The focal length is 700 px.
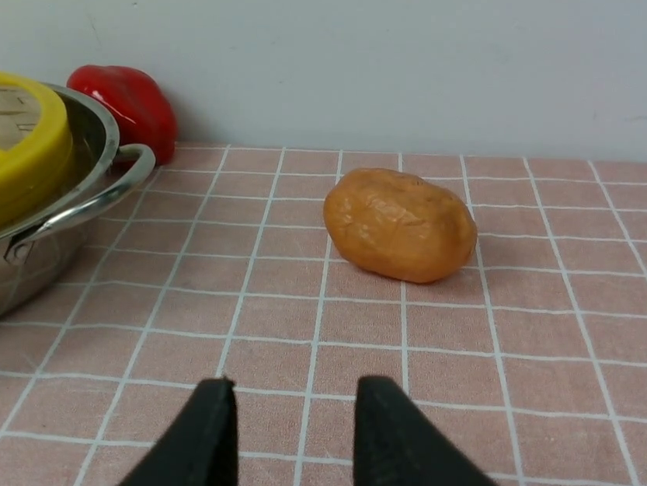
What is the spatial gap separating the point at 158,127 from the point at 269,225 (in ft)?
0.43

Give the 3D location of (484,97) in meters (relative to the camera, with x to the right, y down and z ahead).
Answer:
(0.122, -0.111, 0.550)

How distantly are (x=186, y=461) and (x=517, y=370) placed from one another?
0.28 metres

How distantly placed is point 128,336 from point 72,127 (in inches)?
6.06

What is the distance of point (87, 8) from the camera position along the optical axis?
0.54m

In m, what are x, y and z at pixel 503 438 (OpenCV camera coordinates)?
(0.077, 0.084, 0.311)

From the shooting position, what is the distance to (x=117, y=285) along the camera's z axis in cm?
41.5

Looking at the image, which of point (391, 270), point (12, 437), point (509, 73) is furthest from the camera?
point (509, 73)

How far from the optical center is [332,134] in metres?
0.58

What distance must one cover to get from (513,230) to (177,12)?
0.974 ft

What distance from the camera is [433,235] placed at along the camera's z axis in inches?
15.00

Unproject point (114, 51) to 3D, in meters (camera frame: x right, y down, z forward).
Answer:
(-0.168, -0.154, 0.557)

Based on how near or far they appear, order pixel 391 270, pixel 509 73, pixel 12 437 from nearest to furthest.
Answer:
pixel 12 437
pixel 391 270
pixel 509 73

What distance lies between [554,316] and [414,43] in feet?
0.81

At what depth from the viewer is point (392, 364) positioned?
1.154 ft

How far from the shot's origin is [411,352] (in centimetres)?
35.9

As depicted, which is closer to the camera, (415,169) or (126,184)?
(126,184)

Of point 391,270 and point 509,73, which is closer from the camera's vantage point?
point 391,270

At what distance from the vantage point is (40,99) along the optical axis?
0.41 metres

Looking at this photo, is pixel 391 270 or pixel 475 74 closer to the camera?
pixel 391 270

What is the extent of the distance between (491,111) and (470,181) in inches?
2.74

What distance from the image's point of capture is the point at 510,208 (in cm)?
48.7

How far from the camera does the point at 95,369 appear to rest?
1.146 ft
